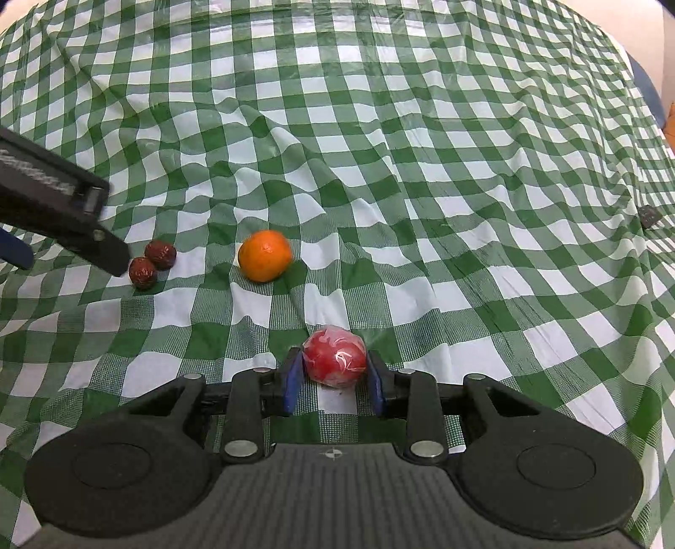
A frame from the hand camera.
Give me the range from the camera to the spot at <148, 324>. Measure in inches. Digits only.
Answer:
7.1
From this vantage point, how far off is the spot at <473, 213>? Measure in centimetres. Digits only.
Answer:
28.4
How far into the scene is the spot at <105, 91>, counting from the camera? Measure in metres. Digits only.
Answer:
0.281
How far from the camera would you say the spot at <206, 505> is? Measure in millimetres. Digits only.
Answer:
39
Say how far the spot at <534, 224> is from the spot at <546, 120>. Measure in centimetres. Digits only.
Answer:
23.1
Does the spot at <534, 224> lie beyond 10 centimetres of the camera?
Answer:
Yes.
